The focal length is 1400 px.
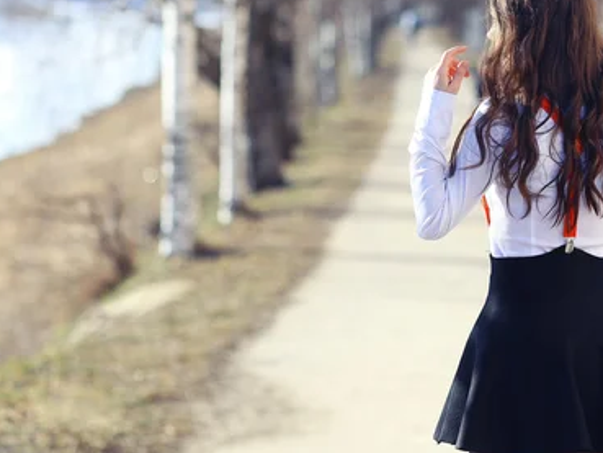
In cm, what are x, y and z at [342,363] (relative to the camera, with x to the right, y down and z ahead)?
(26, 86, 883)

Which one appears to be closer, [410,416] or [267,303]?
[410,416]

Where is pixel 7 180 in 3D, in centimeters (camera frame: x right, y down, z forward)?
(-547, -85, 2637)

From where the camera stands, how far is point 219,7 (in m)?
18.0

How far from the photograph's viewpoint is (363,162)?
2385 centimetres

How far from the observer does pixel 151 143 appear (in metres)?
29.5

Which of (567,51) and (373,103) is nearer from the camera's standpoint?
(567,51)

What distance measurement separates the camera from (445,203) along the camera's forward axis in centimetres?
303

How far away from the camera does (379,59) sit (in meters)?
71.0

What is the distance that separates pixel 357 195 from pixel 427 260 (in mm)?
5765

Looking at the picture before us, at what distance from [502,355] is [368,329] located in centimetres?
685

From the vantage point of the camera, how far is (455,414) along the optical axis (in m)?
3.20

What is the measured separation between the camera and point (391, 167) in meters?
22.9

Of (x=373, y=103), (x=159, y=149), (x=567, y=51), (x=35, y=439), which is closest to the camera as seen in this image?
(x=567, y=51)

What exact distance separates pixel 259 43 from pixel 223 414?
413 inches

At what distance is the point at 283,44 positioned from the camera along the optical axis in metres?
21.5

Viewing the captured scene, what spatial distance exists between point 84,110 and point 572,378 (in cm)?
1180

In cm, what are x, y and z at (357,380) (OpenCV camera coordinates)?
(33, 91, 833)

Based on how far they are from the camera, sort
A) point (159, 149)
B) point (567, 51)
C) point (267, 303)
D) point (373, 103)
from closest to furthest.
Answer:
point (567, 51) < point (267, 303) < point (159, 149) < point (373, 103)

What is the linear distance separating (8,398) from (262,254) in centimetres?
616

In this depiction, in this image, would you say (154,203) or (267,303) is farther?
(154,203)

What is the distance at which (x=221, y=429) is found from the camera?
7359 mm

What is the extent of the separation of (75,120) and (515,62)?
1224cm
